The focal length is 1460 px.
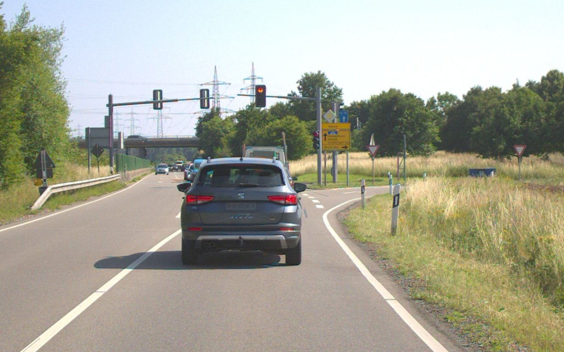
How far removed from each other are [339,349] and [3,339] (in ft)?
9.42

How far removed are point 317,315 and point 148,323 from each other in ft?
6.07

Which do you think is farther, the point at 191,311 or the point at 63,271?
the point at 63,271

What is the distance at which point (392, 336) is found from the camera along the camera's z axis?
13.0 meters

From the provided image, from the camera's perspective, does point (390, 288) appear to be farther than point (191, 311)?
Yes

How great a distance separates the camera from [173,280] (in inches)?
737

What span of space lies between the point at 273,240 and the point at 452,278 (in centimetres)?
317

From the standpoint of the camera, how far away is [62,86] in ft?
226

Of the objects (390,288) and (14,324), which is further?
(390,288)

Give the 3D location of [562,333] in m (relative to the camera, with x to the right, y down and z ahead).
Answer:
(2.46, 1.37, 12.78)

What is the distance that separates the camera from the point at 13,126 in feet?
189

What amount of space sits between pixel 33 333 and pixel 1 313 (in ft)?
5.93

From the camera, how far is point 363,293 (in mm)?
17050

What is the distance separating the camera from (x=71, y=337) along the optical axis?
494 inches

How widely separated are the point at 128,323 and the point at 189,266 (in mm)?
7256

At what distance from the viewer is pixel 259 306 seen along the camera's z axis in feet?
50.3

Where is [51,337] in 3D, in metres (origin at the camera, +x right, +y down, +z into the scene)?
(-1.99, 1.38, 12.50)

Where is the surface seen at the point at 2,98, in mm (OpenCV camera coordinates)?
(-11069, -3058, 57520)

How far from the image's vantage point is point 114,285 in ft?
58.2

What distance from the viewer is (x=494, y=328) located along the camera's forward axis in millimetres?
13530

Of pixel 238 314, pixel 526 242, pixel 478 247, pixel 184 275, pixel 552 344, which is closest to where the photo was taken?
pixel 552 344

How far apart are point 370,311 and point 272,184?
19.2 feet

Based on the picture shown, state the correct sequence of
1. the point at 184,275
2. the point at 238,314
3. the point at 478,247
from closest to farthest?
the point at 238,314
the point at 184,275
the point at 478,247
